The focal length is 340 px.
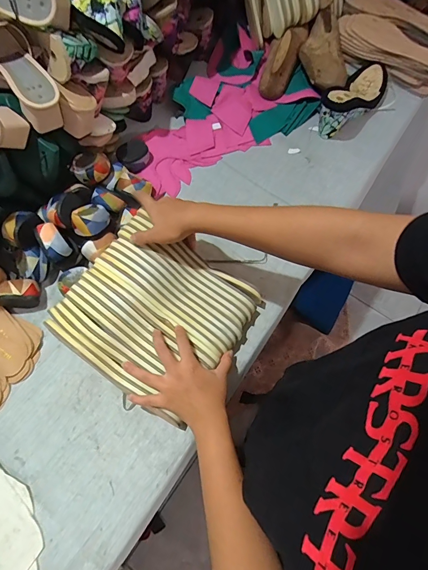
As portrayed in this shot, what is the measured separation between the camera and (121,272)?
51.1cm

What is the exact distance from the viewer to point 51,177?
22.84 inches

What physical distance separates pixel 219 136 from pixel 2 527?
2.426ft

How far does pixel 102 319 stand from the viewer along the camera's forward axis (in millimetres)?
493

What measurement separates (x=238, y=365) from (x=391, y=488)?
373 millimetres

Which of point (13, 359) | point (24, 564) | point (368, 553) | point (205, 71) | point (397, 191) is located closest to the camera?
point (368, 553)

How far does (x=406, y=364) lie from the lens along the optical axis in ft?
0.693

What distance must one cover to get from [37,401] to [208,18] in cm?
80.7

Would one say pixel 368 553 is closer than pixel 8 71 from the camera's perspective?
Yes

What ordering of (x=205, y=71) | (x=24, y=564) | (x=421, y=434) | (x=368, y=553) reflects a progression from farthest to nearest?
1. (x=205, y=71)
2. (x=24, y=564)
3. (x=421, y=434)
4. (x=368, y=553)

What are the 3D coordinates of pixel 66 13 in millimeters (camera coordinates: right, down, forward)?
(-212, -391, 491)

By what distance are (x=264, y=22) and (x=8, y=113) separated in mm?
555

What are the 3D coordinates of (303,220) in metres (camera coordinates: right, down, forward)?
(0.097, -0.070, 0.371)

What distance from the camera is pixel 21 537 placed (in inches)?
18.15

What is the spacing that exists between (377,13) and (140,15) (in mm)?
537

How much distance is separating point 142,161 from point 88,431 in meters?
0.486

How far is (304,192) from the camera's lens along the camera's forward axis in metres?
0.668

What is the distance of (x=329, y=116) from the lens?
2.125 feet

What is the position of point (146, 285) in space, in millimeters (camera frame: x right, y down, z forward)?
(-102, 1, 515)

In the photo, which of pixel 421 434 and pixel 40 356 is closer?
pixel 421 434

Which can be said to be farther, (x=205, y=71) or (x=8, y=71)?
(x=205, y=71)

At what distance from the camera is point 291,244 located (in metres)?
0.382

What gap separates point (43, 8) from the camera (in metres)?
0.455
